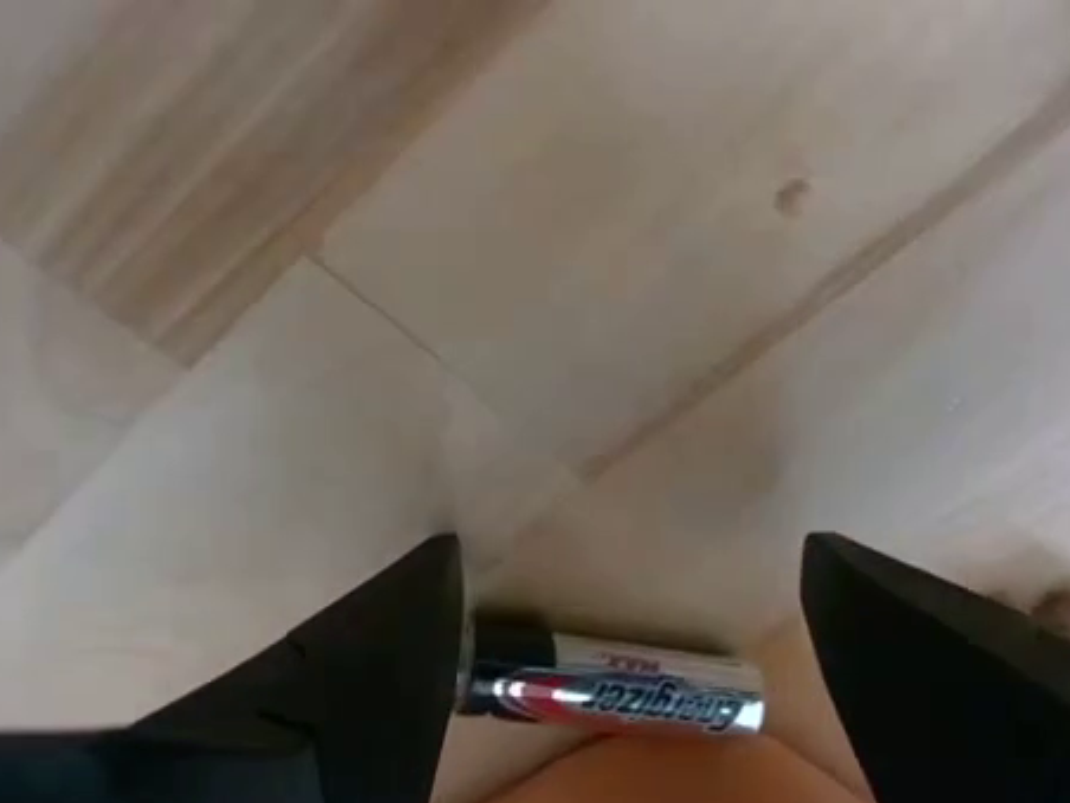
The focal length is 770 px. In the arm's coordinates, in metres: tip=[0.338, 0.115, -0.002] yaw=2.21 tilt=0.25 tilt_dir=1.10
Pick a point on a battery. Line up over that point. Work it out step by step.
Battery: at (543, 676)
Where the gripper would land: (623, 544)
Offset right in the picture ≈ -0.012 m
Offset up in the picture ≈ -0.016 m
Picture right, in the arm's axes = (cos(yaw), sin(yaw)) = (cos(2.21), sin(2.21)) = (-0.597, 0.803)
Picture up, in the arm's axes = (-sin(yaw), cos(yaw)) = (-0.803, -0.597)
Move = offset right · picture right + offset up · picture up = -0.012 · (-0.597, 0.803) + (-0.016) · (-0.803, -0.597) = (0.020, 0.000) m
New position = tip + move = (0.338, 0.115) + (0.020, 0.000) = (0.358, 0.115) m
Distance to move = √(0.020² + 0.000²) = 0.02000 m
Lined up before the move (within 0.02 m)? 0.02000 ≥ 0.02, so no
